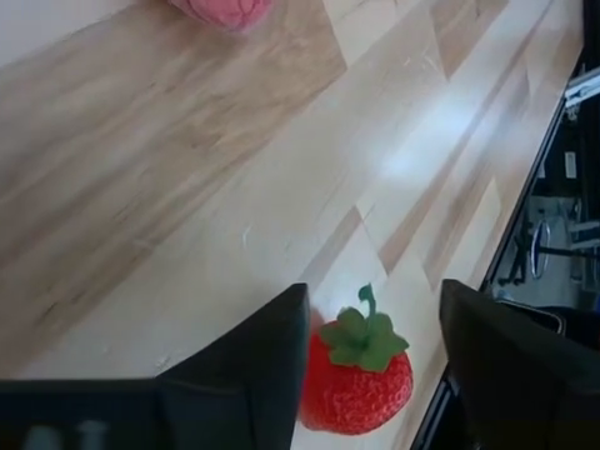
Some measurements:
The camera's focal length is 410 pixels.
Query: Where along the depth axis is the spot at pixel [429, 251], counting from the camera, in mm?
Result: about 213 mm
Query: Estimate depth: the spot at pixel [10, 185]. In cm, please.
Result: about 8.2 cm
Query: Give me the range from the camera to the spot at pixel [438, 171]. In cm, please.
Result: about 21.2 cm
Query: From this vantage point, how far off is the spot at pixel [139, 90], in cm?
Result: about 9.8 cm
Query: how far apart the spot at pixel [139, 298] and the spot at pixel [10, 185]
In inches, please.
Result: about 1.4 in
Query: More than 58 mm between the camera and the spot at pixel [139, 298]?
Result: yes
